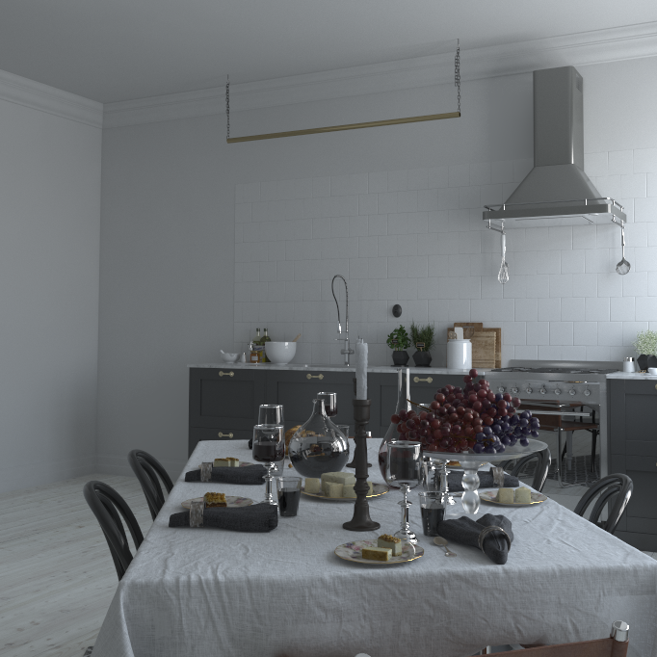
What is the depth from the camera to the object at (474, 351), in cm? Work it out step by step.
Opposite edges: (446, 349), (496, 349)
True size parallel to the image plane ≈ 36.0 cm
Apparent size = 496 - 446 = 50 px
Focal length ≈ 850 px
Distance from the camera = focal length × true size / apparent size = 850 × 36.0 / 50 = 612.0 cm
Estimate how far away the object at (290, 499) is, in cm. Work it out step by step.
Opposite edges: (289, 476), (289, 517)
True size parallel to the image plane ≈ 10.0 cm
Apparent size = 517 - 476 = 41 px
Distance from the camera = focal length × true size / apparent size = 850 × 10.0 / 41 = 207.3 cm
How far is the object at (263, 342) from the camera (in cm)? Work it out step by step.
Opposite edges: (265, 327), (265, 362)
True size parallel to the image plane ≈ 28.3 cm
Apparent size = 362 - 327 = 35 px
Distance from the camera = focal length × true size / apparent size = 850 × 28.3 / 35 = 687.3 cm
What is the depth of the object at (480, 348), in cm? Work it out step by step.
Opposite edges: (447, 338), (501, 338)
True size parallel to the image plane ≈ 39.1 cm
Apparent size = 501 - 447 = 54 px
Distance from the camera = focal length × true size / apparent size = 850 × 39.1 / 54 = 615.5 cm
